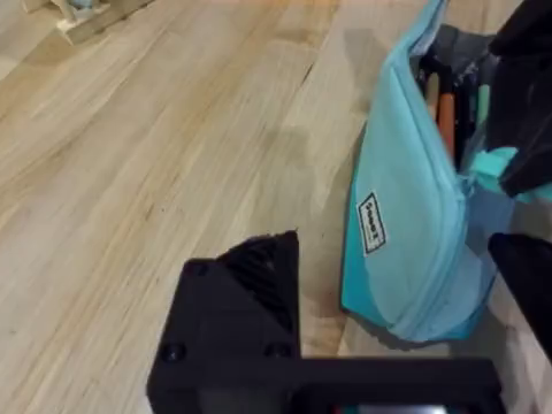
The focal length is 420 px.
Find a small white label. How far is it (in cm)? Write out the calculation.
Location: (368, 211)
Opposite edges: (367, 196), (376, 249)
Span in the image = √((376 − 367)² + (249 − 196)²) = 54 px
Actual span ≈ 3.1 cm
Depth = focal length × actual span / span in the image = 420 × 3.1 / 54 = 24.1 cm
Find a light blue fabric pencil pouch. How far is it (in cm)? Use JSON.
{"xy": [427, 211], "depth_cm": 19.6}
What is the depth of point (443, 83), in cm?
31.1
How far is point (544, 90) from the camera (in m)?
0.151
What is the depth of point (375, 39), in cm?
38.0
